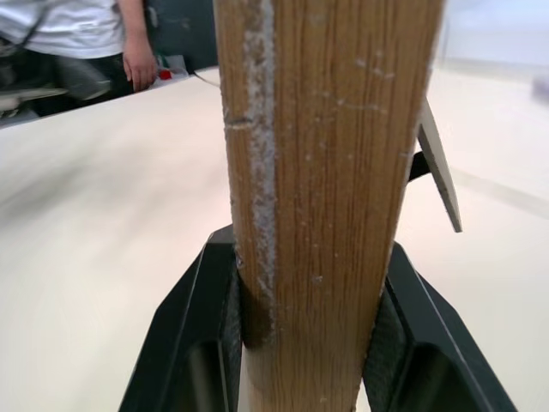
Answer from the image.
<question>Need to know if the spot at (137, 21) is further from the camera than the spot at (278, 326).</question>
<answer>yes</answer>
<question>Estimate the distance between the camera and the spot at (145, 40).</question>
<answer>approx. 0.88 m</answer>
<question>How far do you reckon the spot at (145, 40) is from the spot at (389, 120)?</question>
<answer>approx. 0.98 m</answer>
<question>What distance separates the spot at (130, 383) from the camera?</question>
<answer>approx. 0.05 m</answer>
